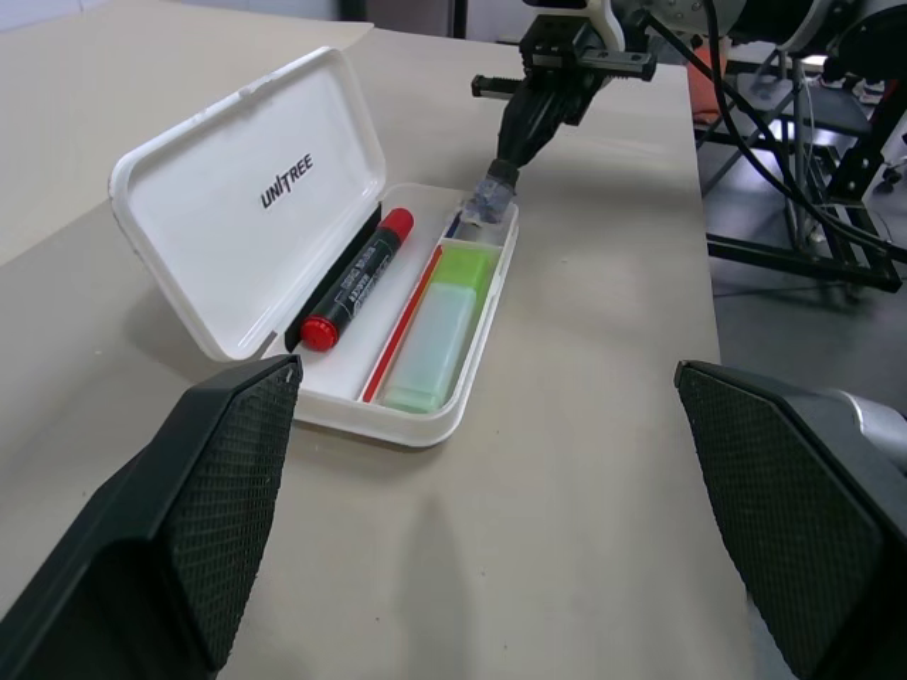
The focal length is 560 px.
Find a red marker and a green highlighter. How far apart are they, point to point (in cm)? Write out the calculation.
Red marker: at (337, 308), depth ≈ 26.6 cm
Green highlighter: at (417, 388), depth ≈ 23.3 cm
Offset in the image plane ≈ 5.4 cm
Depth offset = 26.6 - 23.3 = 3.3 cm
Straight-line distance = √(offset in the image plane² + depth offset²) = √(5.4² + 3.3²) = 6.3 cm
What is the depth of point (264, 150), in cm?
25.6
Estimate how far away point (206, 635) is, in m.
0.064
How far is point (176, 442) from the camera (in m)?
0.067
